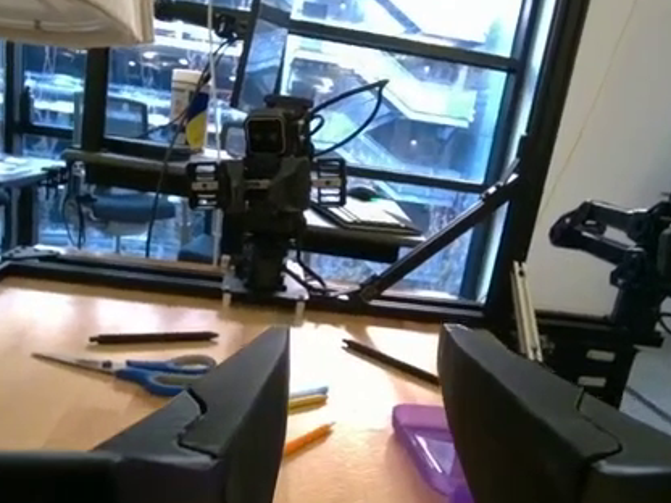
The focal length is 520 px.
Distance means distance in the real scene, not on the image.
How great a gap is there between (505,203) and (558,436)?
770 mm

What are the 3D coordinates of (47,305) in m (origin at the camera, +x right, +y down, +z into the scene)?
(-0.367, 0.069, 0.640)

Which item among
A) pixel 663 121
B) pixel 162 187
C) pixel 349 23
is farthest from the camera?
pixel 349 23

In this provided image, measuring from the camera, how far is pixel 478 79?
3253 millimetres

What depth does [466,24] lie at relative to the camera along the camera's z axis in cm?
315.5

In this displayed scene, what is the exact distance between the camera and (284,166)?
610 millimetres

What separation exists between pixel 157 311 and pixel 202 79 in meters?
0.825

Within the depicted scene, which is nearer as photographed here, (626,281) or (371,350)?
(371,350)

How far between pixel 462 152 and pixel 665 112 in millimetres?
1087

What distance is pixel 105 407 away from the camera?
0.449 metres

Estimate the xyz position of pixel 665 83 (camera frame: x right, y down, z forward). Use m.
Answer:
(1.572, -0.806, 2.582)

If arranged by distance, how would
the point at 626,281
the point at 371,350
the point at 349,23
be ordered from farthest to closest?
the point at 349,23
the point at 626,281
the point at 371,350

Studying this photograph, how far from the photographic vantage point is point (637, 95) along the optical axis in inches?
102.78

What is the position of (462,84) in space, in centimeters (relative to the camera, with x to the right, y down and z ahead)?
(76.8, -102.3, 325.6)

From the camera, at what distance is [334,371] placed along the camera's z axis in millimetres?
605

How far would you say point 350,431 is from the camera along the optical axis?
1.600 ft

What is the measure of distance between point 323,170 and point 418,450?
346 mm

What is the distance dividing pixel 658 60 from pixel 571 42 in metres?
2.262

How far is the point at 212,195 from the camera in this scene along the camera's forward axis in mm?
605

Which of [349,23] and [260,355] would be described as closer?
[260,355]

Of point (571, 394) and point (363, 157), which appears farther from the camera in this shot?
point (363, 157)

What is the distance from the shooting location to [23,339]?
0.540m

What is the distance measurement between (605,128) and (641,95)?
20.6cm
